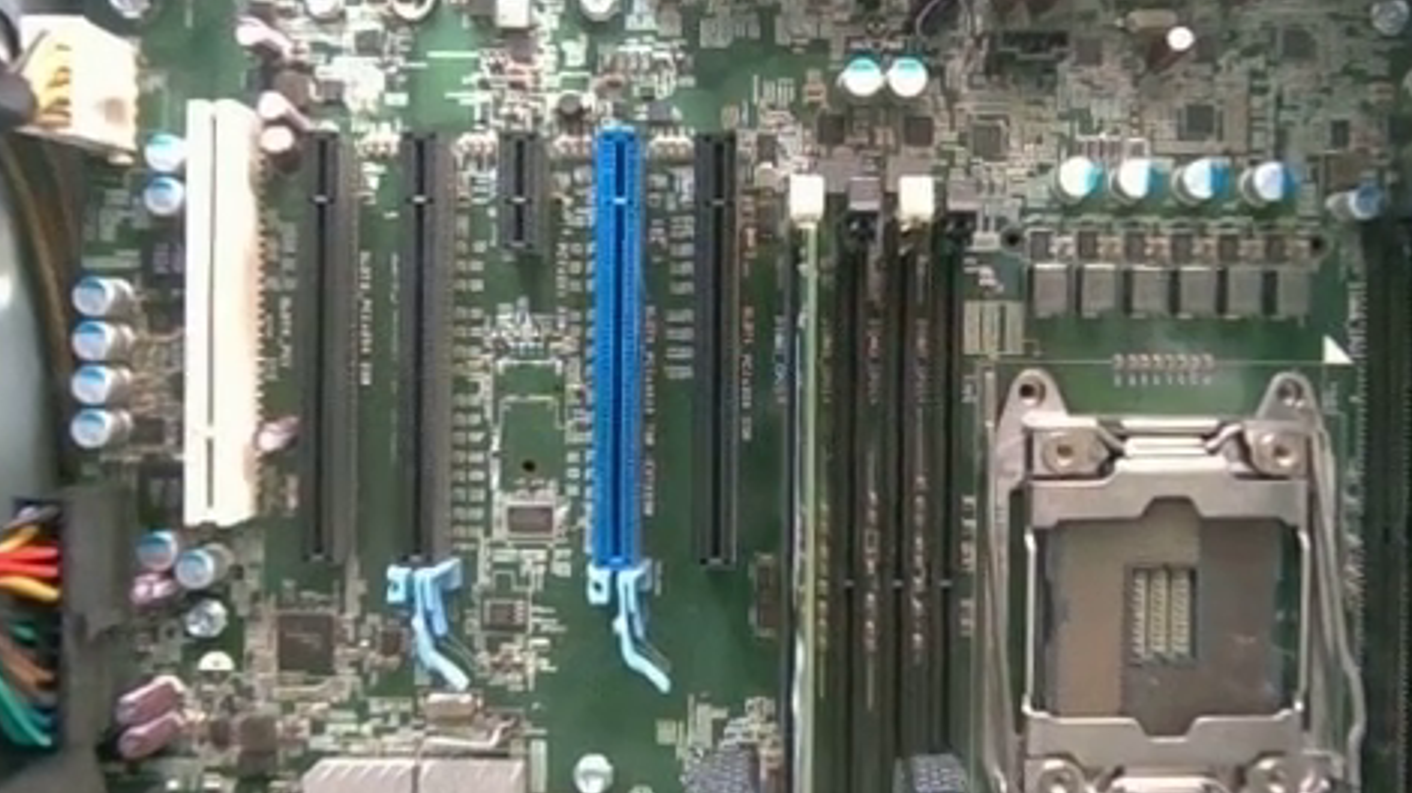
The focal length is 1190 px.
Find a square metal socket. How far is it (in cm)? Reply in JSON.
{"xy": [1161, 575], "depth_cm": 25.3}
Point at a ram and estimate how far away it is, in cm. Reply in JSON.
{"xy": [806, 575], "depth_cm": 23.2}
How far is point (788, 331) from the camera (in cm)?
25.3
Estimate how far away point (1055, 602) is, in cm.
25.2
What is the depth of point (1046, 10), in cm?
25.2
